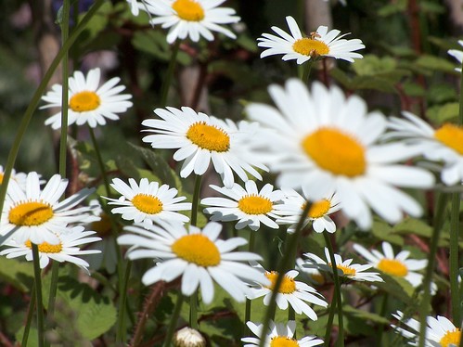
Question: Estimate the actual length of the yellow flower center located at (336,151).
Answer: Roughly 1.9 centimetres.

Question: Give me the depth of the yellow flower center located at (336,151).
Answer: Roughly 33.3 centimetres.

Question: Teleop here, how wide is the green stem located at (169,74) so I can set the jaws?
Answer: Roughly 0.3 centimetres.

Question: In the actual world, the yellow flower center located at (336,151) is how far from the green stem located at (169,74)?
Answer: Roughly 27.1 centimetres.

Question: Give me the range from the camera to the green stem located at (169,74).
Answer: Roughly 59.3 centimetres.

